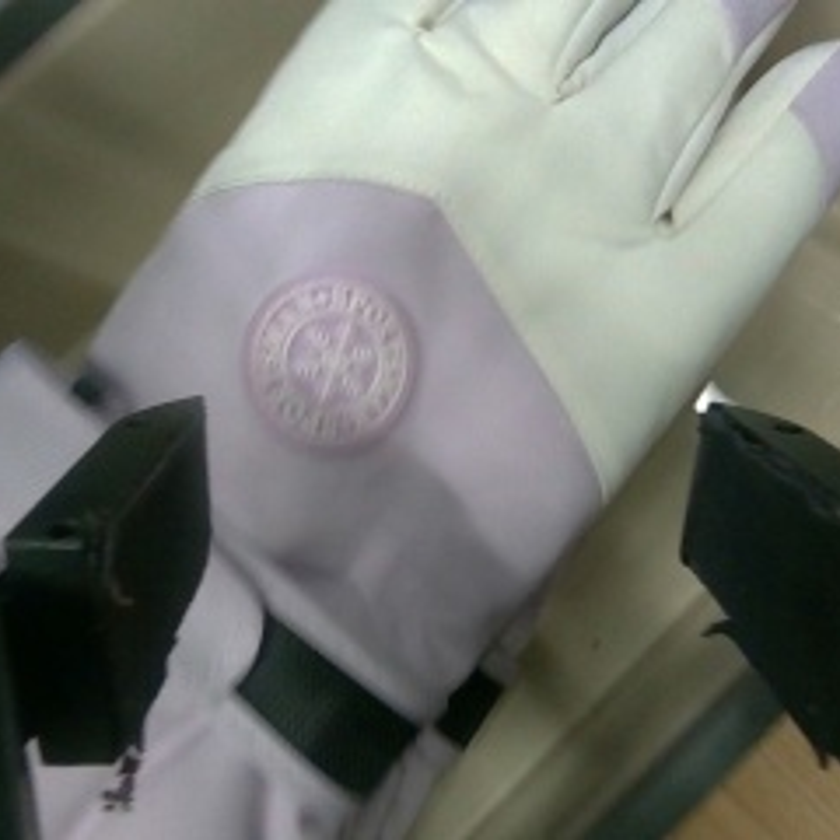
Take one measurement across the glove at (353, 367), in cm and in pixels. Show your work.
True size ≈ 9.3 cm
Endpoints: (169, 234), (577, 530)
Size in pixels = √((577 − 169)² + (530 − 234)²) = 504 px
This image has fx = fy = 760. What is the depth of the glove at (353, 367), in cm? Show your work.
Depth = focal length × true size / size in pixels = 760 × 9.3 / 504 = 14.0 cm
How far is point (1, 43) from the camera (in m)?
0.167
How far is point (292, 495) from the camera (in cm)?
12.7
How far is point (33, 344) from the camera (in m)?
0.216
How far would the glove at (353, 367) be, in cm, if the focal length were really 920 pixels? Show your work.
Depth = focal length × true size / size in pixels = 920 × 9.3 / 504 = 17.0 cm
